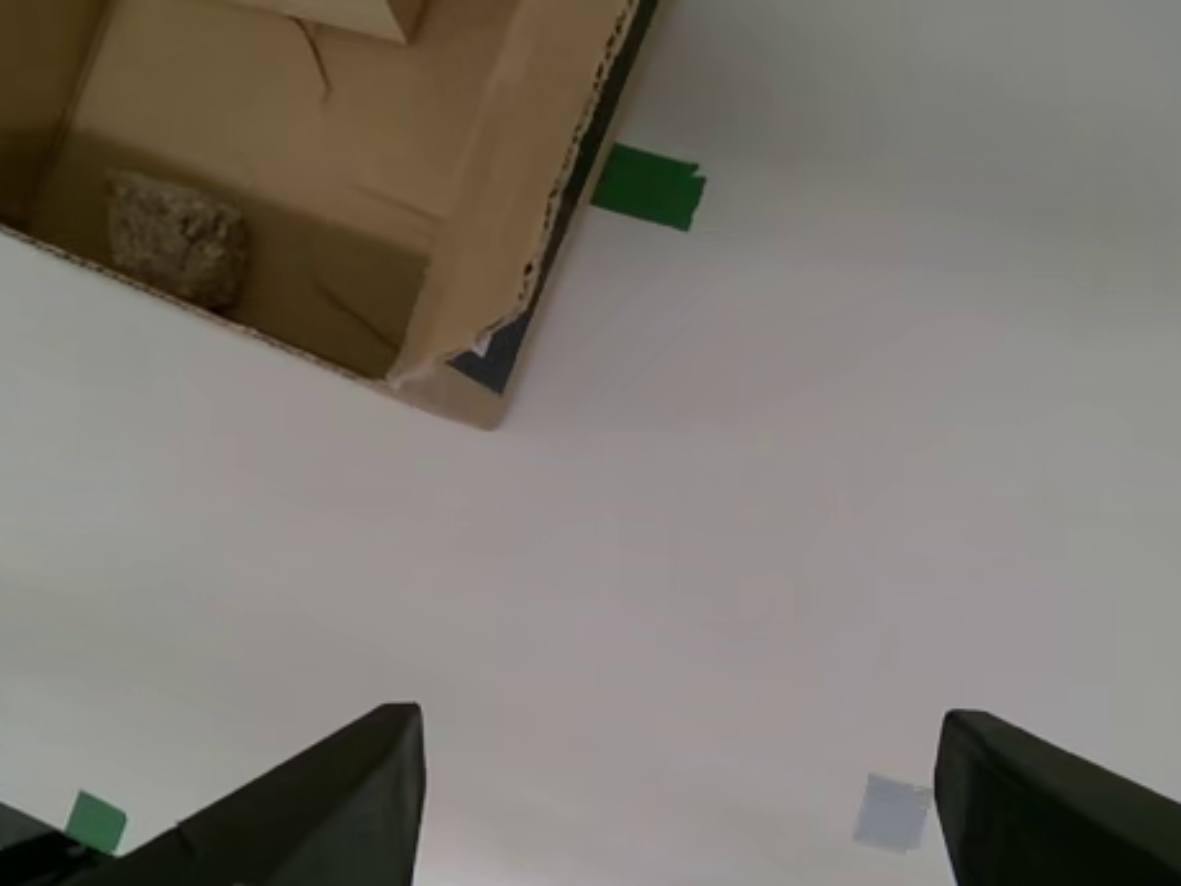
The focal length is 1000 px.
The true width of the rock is 5.8 cm.
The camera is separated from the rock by 39.4 cm.
